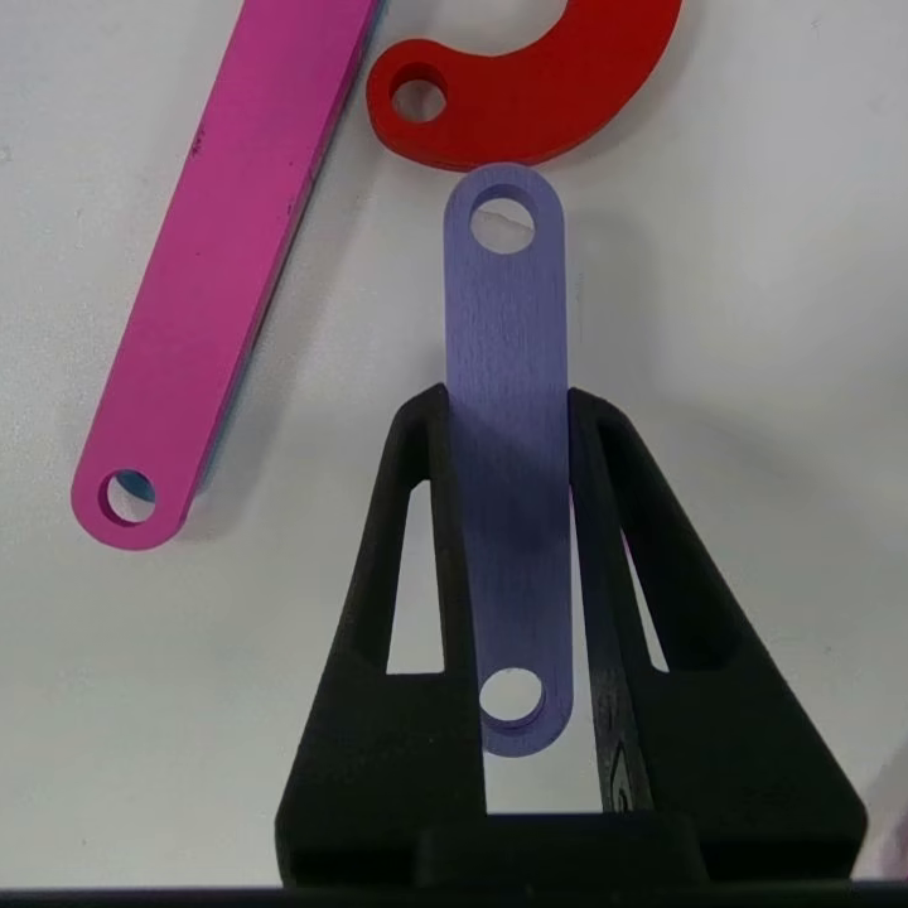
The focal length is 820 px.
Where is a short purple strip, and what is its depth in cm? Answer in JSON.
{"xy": [503, 303], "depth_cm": 12.0}
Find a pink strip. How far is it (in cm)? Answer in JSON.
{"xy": [217, 276], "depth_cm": 13.7}
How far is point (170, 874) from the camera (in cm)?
15.5
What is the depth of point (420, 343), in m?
0.15
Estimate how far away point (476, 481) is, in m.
0.12
